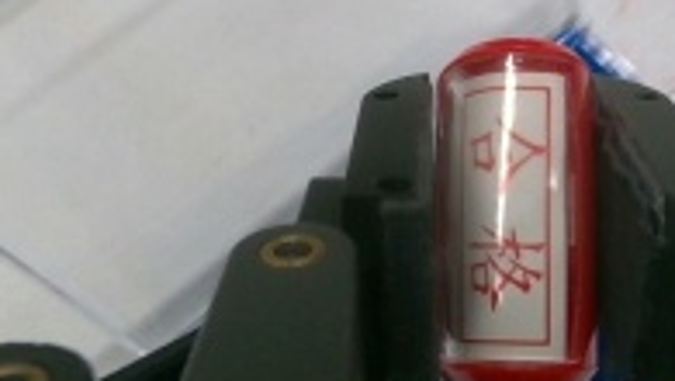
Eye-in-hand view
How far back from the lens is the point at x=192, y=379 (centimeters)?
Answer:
6.4 cm.
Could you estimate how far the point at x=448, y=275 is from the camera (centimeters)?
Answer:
I'd say 10.2 cm.
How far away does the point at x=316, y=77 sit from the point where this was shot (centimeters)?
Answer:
Approximately 21.8 cm.
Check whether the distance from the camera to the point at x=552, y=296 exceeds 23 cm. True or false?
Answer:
False
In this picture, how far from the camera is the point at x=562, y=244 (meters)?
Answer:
Around 0.098 m.
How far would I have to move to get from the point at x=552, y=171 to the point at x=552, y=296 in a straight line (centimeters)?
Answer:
Around 1.7 cm.
